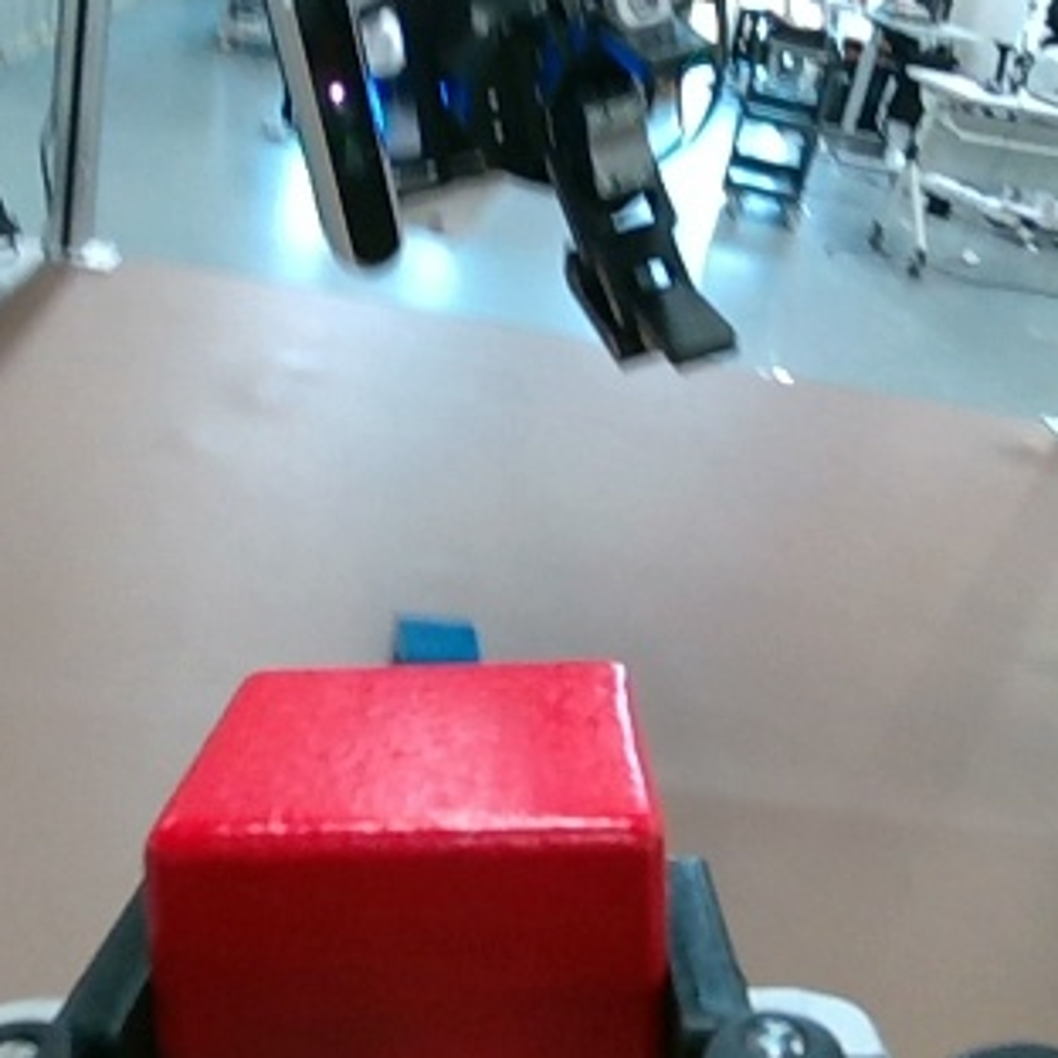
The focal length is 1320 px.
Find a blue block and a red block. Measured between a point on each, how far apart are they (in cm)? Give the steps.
Blue block: at (428, 639), depth ~ 86.4 cm
Red block: at (408, 859), depth ~ 12.7 cm
Difference across the image ~ 10.5 cm
Depth difference = 86.4 - 12.7 = 73.7 cm
Total distance = sqrt(difference across the image**2 + depth difference**2) = sqrt(10.5**2 + 73.7**2) = 74.4 cm
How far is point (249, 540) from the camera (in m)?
0.963
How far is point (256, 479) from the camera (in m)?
1.051
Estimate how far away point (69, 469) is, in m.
1.008
